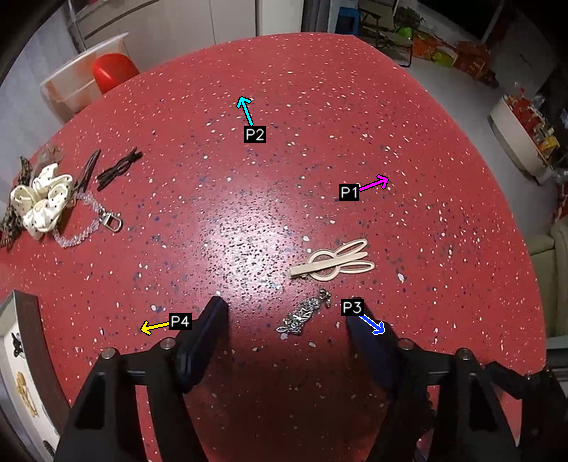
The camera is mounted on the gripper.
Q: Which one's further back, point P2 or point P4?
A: Point P2.
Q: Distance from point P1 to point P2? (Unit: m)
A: 0.152 m.
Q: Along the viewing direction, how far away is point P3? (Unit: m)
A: 0.083 m.
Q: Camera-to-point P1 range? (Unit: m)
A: 0.154 m.
